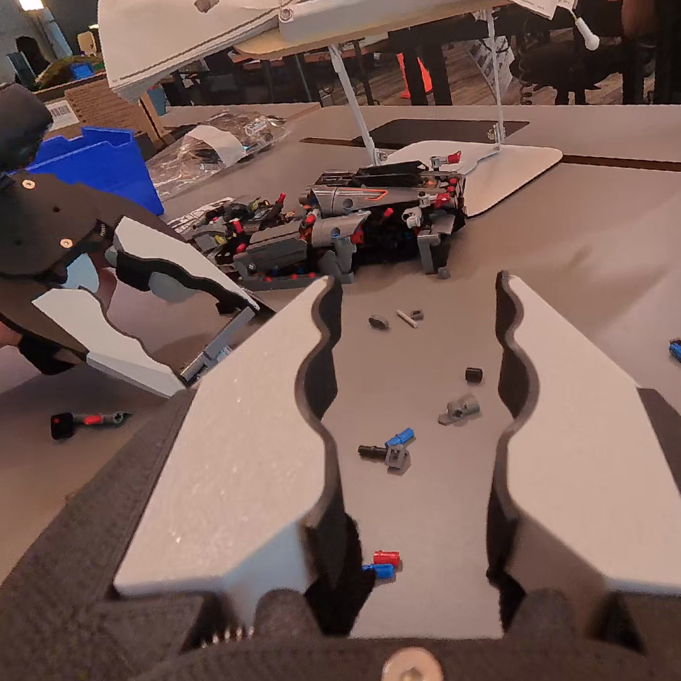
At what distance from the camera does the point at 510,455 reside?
2.99 inches

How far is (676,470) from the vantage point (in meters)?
0.070

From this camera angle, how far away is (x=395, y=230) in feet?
1.300

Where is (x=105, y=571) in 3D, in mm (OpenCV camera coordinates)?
(-27, 28, 68)

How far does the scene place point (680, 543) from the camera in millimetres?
61

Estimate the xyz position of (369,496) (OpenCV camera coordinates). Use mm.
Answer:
(16, 72, 237)

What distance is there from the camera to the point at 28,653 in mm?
62

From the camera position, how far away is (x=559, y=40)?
1.984 meters

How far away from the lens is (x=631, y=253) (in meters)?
0.319

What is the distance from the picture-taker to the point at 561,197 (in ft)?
1.366

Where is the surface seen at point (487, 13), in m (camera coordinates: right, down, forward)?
(0.131, -0.282, 0.417)

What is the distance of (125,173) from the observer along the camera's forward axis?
658 mm
